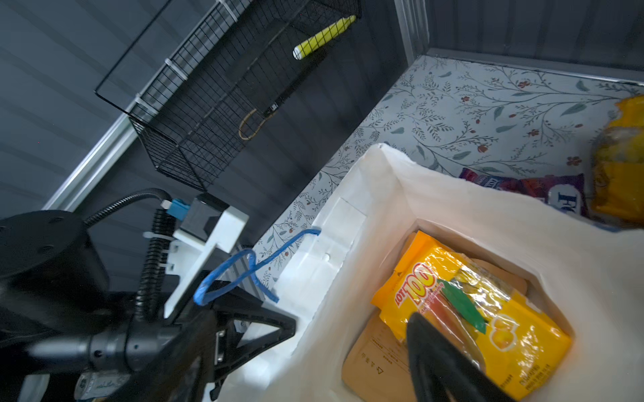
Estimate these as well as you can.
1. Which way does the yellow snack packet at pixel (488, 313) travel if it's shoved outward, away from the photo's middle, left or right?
Right.
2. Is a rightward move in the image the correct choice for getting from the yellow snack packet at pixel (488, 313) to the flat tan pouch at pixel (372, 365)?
No.
